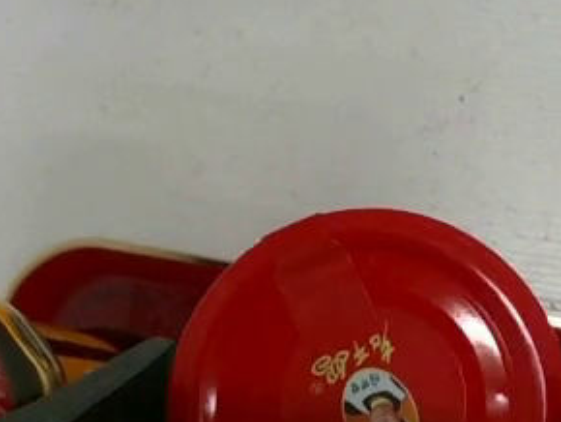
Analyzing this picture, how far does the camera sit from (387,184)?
0.891ft

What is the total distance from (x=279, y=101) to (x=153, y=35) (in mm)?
56

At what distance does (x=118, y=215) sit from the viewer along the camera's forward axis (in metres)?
0.286

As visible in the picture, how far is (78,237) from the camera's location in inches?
11.26

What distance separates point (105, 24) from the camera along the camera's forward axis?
309mm

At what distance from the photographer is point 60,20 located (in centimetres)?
31.2

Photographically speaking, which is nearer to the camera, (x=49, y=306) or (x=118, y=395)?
(x=118, y=395)

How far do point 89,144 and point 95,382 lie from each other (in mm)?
186

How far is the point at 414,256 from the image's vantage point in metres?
0.123

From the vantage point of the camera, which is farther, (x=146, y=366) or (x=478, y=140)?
(x=478, y=140)

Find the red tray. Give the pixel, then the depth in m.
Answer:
(99,291), 0.270 m

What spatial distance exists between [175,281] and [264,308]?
0.486 ft

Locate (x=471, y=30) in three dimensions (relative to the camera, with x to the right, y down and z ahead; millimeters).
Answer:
(72, -68, 282)

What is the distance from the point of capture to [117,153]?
0.293 m

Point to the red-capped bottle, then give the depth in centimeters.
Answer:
(364, 413), 11.5 centimeters

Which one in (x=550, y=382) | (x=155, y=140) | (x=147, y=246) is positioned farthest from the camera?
(x=155, y=140)

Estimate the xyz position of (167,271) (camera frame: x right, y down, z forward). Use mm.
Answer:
(-38, 21, 267)

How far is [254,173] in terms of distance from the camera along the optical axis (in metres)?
0.281
